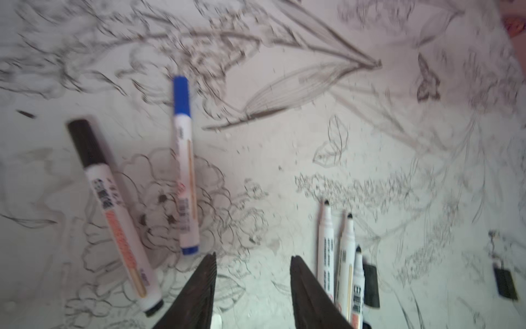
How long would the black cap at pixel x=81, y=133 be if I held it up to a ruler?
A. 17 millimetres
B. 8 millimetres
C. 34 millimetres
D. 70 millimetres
C

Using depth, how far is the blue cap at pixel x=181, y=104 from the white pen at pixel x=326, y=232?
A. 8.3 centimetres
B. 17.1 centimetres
B

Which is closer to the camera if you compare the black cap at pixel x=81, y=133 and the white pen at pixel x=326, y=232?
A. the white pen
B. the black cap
B

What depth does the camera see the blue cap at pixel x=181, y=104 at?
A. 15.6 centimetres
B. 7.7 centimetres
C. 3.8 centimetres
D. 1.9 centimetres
A

